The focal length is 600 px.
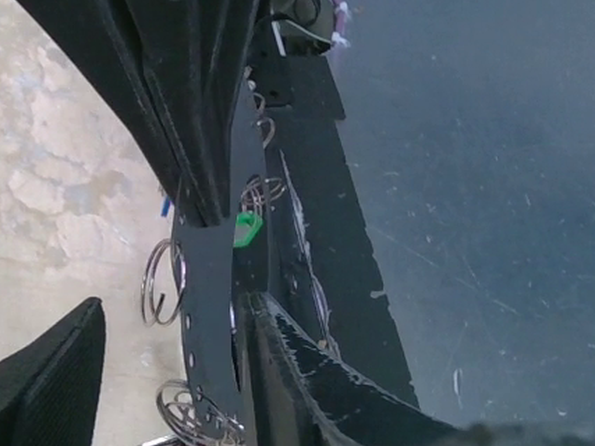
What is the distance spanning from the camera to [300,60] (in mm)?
501

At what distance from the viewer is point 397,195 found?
467mm

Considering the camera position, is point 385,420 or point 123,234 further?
point 123,234

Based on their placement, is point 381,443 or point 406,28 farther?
point 406,28

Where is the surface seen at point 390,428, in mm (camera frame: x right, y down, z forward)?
(11, 25, 75)

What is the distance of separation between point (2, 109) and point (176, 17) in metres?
0.334

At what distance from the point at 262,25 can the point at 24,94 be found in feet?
0.644

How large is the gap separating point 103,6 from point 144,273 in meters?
0.277

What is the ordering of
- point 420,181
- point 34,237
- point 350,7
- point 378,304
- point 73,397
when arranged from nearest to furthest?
point 73,397 → point 34,237 → point 378,304 → point 420,181 → point 350,7

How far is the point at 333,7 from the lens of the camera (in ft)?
1.748

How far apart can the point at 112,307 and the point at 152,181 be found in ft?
0.317

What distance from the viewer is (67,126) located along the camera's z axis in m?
0.414

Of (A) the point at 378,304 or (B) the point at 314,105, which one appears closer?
(A) the point at 378,304

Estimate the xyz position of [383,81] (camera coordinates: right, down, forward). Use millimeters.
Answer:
(71, -120, 518)

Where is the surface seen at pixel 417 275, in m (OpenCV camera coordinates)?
(0.082, 0.036, 0.440)

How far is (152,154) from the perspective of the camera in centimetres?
15.7

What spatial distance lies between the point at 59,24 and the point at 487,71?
1.623 ft

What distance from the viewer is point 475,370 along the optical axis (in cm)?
42.0

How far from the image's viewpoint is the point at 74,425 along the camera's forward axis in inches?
3.88

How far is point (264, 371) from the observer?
10.6 centimetres

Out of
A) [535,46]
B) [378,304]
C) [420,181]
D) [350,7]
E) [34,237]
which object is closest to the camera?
[34,237]

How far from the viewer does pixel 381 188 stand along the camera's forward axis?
1.525ft

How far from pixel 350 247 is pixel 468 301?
0.300 ft
